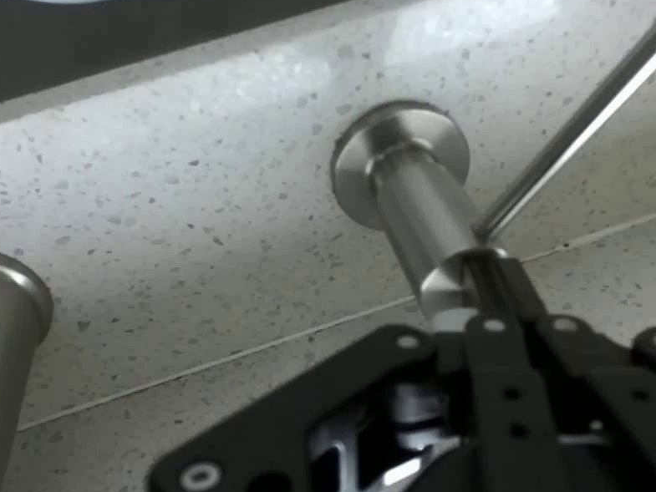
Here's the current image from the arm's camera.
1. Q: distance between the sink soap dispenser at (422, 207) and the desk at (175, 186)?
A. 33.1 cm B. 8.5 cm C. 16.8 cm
B
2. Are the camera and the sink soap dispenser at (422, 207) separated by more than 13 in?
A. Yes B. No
B
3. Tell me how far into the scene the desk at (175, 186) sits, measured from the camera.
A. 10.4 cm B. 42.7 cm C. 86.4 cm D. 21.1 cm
D
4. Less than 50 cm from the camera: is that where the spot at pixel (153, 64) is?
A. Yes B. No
A
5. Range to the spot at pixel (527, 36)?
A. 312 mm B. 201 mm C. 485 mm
B
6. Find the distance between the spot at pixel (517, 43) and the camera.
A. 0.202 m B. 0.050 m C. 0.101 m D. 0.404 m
A
